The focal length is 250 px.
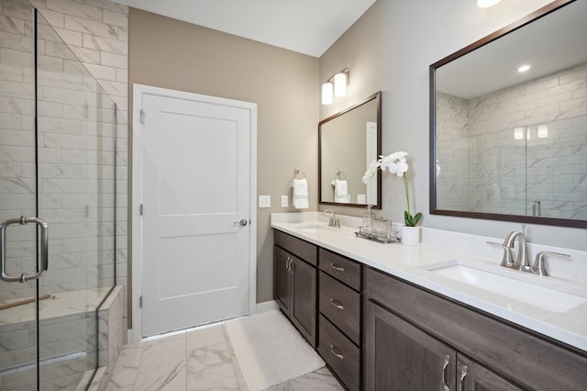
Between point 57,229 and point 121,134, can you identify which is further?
point 121,134

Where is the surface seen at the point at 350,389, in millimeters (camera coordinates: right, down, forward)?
(317, 1074, 1379)

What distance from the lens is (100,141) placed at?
1807mm

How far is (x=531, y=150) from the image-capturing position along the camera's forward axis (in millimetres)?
1110

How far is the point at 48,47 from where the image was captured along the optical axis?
4.29 feet

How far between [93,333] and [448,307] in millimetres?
2022

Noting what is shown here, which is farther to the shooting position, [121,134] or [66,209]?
[121,134]

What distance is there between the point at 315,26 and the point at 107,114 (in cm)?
188

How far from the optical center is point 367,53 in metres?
2.07

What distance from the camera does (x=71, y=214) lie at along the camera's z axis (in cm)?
149

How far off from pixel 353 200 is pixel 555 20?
60.4 inches

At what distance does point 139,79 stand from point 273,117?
1173 mm

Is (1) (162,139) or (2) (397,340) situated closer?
(2) (397,340)

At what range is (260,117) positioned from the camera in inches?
97.0

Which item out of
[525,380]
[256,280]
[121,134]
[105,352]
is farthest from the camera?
[256,280]

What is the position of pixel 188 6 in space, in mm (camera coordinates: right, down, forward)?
(-850, -1526, 2016)

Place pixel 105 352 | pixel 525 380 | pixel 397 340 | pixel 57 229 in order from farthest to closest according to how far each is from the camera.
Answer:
pixel 105 352
pixel 57 229
pixel 397 340
pixel 525 380

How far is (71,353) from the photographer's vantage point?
54.4 inches

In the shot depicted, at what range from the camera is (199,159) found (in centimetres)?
222

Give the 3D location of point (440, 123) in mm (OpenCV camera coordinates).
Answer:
(877, -429, 1483)

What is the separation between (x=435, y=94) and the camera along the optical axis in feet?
4.96

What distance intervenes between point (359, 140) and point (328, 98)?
611mm

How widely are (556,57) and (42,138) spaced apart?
7.84 feet
